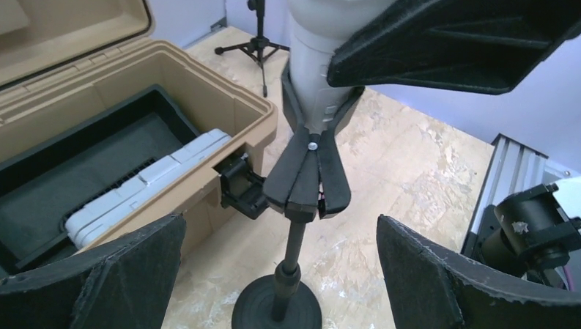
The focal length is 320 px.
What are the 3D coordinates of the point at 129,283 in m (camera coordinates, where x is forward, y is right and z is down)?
(0.098, -0.050, 0.037)

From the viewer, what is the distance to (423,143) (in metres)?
0.62

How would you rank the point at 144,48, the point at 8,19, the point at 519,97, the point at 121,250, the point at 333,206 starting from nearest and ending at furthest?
the point at 121,250 → the point at 333,206 → the point at 8,19 → the point at 144,48 → the point at 519,97

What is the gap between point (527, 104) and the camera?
58.2 centimetres

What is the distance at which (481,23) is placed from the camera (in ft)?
0.35

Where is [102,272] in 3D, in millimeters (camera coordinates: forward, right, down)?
(84, -50, 29)

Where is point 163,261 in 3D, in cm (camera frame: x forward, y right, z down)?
(12.4, -5.0, 3.8)

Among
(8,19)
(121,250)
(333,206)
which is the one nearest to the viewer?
(121,250)

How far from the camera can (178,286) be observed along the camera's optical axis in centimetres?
40.9

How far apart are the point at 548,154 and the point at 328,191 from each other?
0.68 metres

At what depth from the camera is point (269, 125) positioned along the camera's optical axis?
1.206 ft

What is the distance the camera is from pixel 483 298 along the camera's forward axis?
6.5 cm

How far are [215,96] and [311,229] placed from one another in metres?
0.24

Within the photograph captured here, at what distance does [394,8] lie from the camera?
0.10 metres

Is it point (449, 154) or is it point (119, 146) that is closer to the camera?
point (119, 146)

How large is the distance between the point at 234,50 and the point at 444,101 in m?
0.49

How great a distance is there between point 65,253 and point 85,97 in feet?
0.64

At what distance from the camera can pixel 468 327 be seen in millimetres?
71

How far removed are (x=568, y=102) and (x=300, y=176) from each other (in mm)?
640

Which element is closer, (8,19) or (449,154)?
(8,19)

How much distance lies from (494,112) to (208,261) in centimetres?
60.8

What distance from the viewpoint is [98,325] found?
83 millimetres

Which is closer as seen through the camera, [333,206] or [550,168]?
[333,206]
